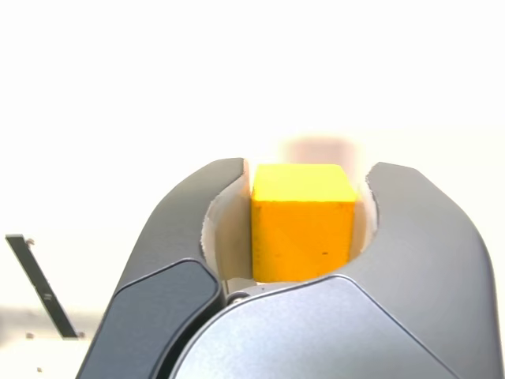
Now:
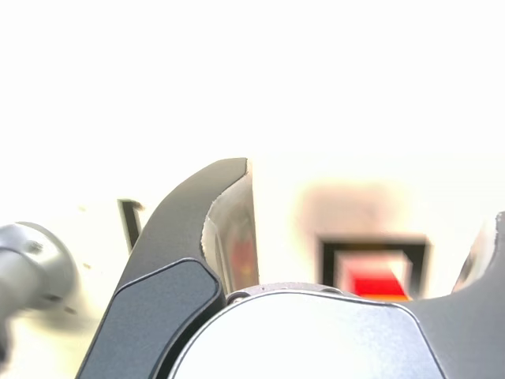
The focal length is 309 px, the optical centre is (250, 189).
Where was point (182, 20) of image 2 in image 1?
[14, 56]
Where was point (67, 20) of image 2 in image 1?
out of view
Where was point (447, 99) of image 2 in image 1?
[303, 134]
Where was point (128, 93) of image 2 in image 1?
out of view
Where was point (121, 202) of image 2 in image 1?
[4, 235]
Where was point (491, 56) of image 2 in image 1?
[338, 93]
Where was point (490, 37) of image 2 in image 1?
[335, 75]
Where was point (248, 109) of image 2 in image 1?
[108, 146]
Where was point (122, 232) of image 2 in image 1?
[13, 261]
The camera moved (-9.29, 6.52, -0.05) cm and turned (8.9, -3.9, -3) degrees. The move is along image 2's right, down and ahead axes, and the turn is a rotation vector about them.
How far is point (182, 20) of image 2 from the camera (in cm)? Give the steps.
In image 1: (14, 56)
Lens distortion: small
Without the rotation = (14, 56) rotated by (-8.9, 3.9, 3) degrees = (62, 104)
Shift in x = 62 - 182 = -120 px
Pixels from centre = 62 - 250 = -188 px
Depth = (focal length * move right - pixels from centre * move ahead) / shift = (309 * (-9.29) - (-188) * (-0.05)) / (-120) = (-2870.61 - 9.4) / (-120) = -2880.01 / (-120) = 24.0 cm
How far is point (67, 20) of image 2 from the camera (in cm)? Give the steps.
In image 1: out of view, so can't triangulate
Depth ≈ 24.9 cm
